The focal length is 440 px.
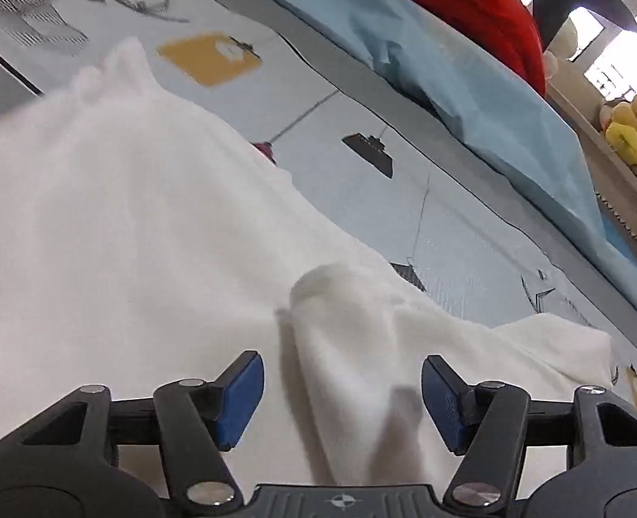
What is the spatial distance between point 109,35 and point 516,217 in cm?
50.6

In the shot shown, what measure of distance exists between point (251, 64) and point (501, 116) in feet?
1.390

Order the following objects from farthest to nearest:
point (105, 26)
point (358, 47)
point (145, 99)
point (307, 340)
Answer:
point (358, 47)
point (105, 26)
point (145, 99)
point (307, 340)

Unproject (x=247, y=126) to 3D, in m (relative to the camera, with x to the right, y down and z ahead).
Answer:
(-0.053, -0.097, 0.322)

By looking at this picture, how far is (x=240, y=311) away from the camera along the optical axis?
18.2cm

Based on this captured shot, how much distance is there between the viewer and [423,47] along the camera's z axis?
0.621 metres

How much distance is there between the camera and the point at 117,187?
17.6 centimetres

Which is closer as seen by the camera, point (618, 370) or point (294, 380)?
point (294, 380)

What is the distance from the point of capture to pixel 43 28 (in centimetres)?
25.5

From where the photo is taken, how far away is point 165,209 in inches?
7.39

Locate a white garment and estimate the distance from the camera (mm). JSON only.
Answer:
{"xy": [78, 245], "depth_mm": 150}

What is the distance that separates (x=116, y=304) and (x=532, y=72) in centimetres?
75.5

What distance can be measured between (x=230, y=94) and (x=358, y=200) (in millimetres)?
133

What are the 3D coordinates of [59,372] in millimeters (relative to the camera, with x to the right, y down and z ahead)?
(-81, 36, 122)

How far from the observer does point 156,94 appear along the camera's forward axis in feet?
0.722

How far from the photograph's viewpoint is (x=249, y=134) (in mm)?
316

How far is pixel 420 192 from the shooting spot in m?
0.422

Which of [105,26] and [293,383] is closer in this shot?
[293,383]
